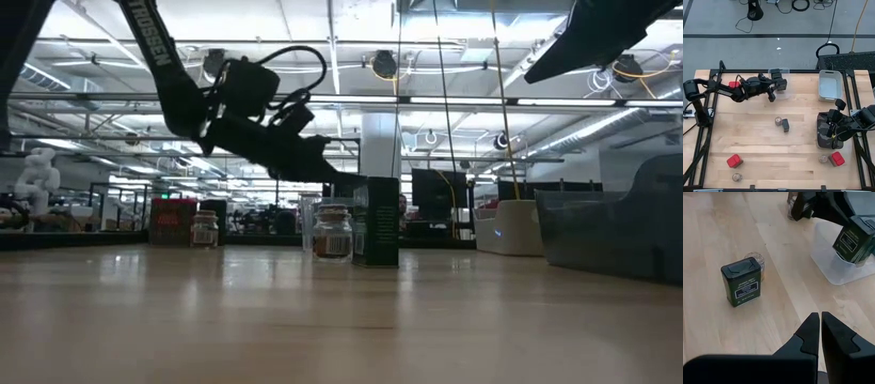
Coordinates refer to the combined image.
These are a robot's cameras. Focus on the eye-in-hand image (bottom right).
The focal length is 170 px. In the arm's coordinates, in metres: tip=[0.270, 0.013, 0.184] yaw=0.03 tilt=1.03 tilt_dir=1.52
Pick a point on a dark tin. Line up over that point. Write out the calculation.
Dark tin: pixel (742, 283)
Where the gripper would land: (791, 380)
Offset right in the image: about -0.093 m
Offset up in the image: about 0.127 m
Image right, in the arm's axes = (cos(yaw), sin(yaw)) = (cos(0.03), sin(0.03)) = (1.000, 0.030)
Image up, in the arm's axes = (-sin(yaw), cos(yaw)) = (-0.030, 1.000)
Move = offset right * image right + offset up * image up = -0.093 * (1.000, 0.030) + 0.127 * (-0.030, 1.000) = (-0.097, 0.124) m
Goal = tip + move = (0.270, 0.013) + (-0.097, 0.124) = (0.173, 0.137) m
Length of the move = sqrt((-0.097)^2 + 0.124^2) = 0.157 m
Lined up before moving (within 0.02 m)? 0.157 >= 0.02, so no
